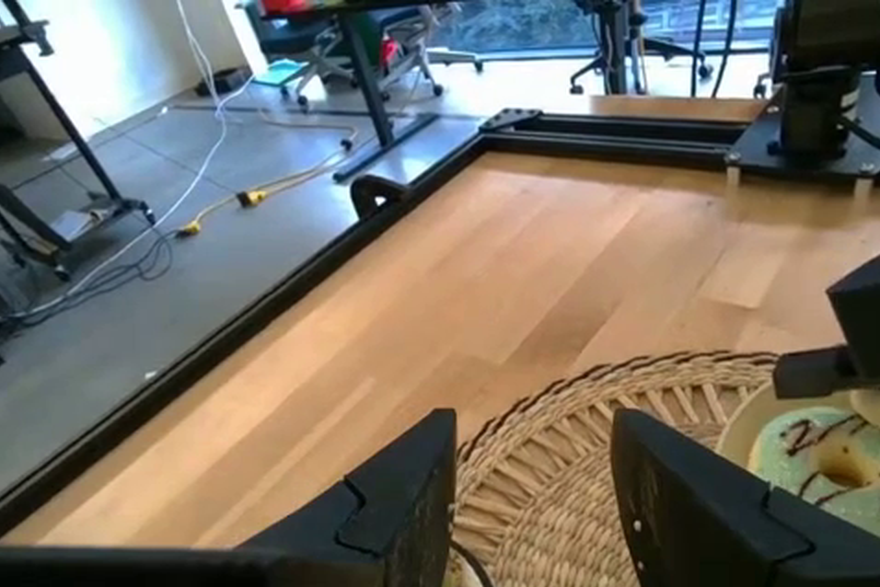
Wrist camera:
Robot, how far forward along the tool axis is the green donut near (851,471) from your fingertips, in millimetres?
148 millimetres
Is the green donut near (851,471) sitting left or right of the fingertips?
right
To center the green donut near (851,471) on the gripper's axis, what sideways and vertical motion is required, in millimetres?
172 millimetres to the right; 102 millimetres down
